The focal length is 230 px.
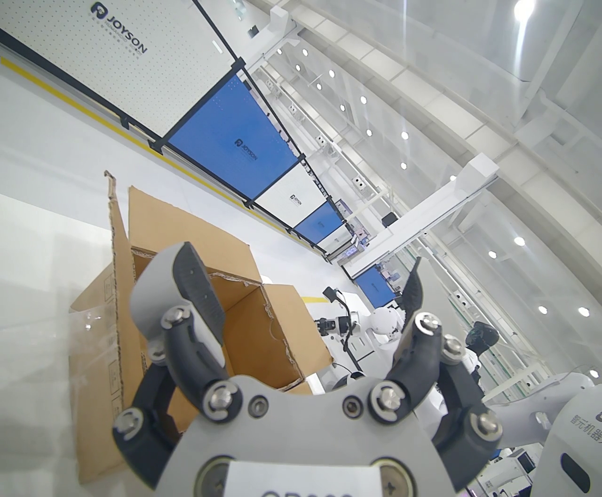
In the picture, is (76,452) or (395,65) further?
(395,65)

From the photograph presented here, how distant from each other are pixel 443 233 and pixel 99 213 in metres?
7.575

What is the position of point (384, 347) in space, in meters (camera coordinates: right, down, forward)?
(0.223, 0.281, 0.635)

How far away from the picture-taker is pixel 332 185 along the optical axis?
21.256ft

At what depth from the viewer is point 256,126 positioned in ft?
8.286

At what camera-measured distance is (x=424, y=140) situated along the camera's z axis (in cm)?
523.5

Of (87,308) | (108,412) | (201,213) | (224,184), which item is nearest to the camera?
(108,412)

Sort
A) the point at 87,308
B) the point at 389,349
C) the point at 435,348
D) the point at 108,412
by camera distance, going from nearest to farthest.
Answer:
the point at 435,348, the point at 108,412, the point at 87,308, the point at 389,349

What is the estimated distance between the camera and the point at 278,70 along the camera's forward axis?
249.80 inches

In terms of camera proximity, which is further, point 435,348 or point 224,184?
point 224,184

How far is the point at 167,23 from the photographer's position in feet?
4.885

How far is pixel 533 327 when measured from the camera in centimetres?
531.3

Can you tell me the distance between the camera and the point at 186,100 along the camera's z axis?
197.0 centimetres

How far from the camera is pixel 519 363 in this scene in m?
5.411

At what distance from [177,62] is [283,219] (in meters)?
2.736

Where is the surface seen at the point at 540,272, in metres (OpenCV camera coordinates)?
(5.241, 0.541, 4.675)

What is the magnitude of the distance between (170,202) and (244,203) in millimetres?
1565

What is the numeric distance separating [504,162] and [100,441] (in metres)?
5.611

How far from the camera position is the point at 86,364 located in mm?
258

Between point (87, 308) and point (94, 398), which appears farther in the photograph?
point (87, 308)

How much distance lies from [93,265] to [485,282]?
306.35 inches

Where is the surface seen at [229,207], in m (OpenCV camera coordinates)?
(-0.957, -0.520, 2.798)

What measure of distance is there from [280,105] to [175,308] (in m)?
7.316
